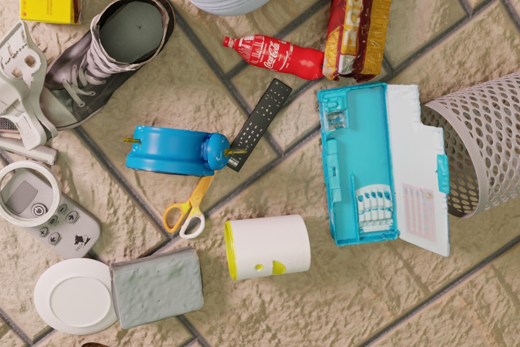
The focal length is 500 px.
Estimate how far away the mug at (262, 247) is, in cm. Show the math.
Endpoints: (225, 250), (309, 240)
Real span ≈ 11.9 cm
Span in the image = sqrt((309 - 225)^2 + (250 - 240)^2) = 85 px
Distance from the camera = focal length * real span / span in the image = 500 * 11.9 / 85 = 70.0 cm
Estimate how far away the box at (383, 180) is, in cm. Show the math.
Endpoints: (383, 82), (383, 241)
Real span ≈ 21.6 cm
Span in the image = 241 - 82 = 159 px
Distance from the camera = focal length * real span / span in the image = 500 * 21.6 / 159 = 67.9 cm
